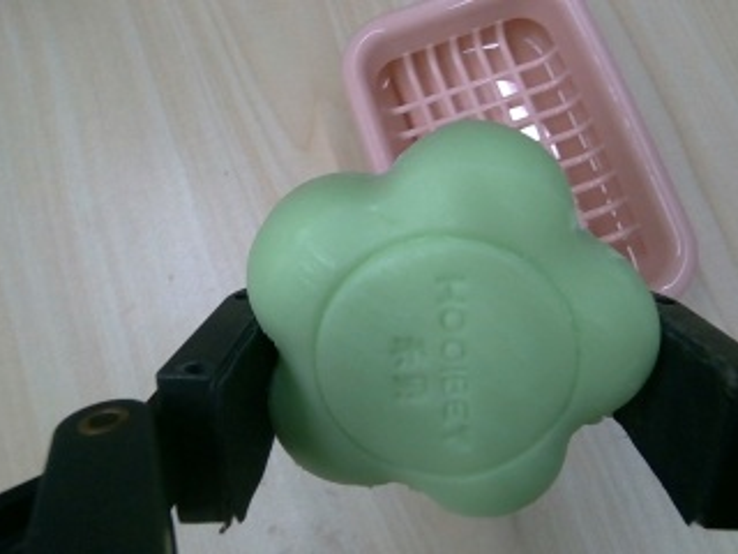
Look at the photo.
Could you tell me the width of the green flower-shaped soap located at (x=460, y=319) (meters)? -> 0.057 m.
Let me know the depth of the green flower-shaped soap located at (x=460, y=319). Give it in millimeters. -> 68 mm.
